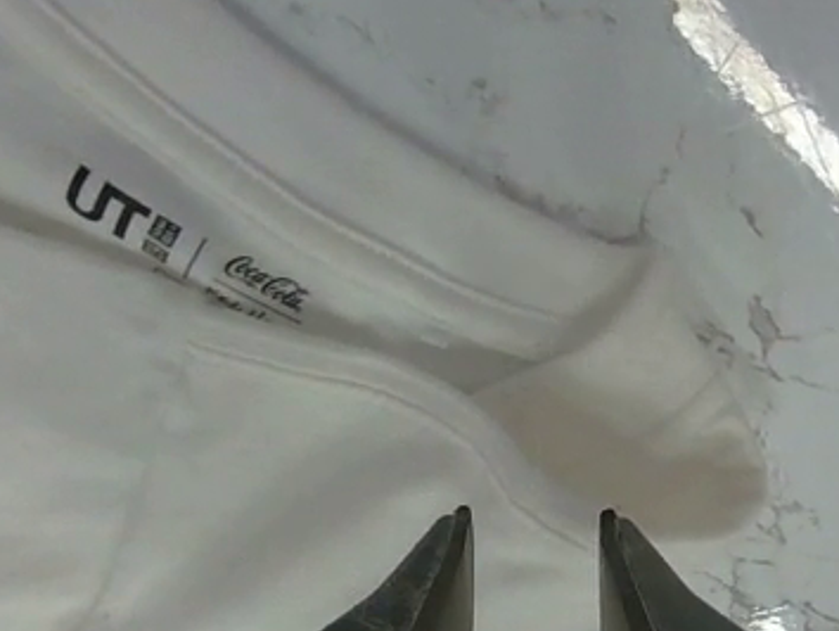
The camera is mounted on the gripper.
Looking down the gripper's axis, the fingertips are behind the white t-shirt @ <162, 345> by 48 mm.
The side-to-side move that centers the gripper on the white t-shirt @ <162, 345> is 74 mm to the left.
